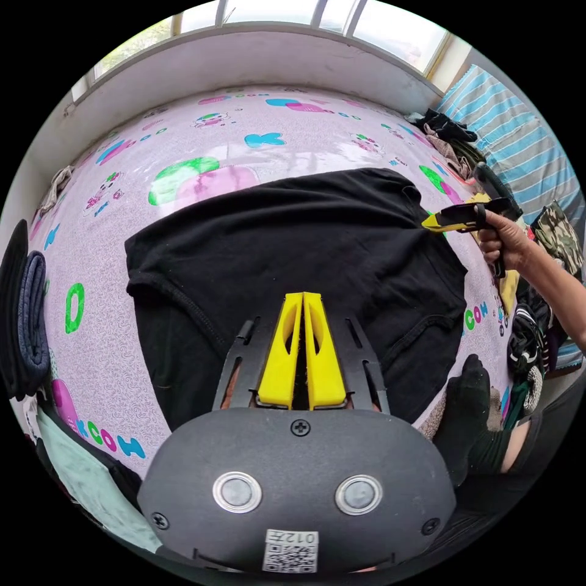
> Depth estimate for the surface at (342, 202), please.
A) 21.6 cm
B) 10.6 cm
A) 21.6 cm
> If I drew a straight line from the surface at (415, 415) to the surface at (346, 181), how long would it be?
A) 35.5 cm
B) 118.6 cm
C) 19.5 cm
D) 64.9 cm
A) 35.5 cm
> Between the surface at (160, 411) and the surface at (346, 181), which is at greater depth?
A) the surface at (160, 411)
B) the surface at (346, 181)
B) the surface at (346, 181)
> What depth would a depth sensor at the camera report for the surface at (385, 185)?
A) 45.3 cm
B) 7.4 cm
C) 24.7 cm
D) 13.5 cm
C) 24.7 cm
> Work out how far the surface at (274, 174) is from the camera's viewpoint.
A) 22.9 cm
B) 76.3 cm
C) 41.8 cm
A) 22.9 cm
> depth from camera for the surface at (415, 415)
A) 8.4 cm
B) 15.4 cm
B) 15.4 cm
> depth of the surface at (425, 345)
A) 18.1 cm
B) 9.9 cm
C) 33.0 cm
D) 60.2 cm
A) 18.1 cm
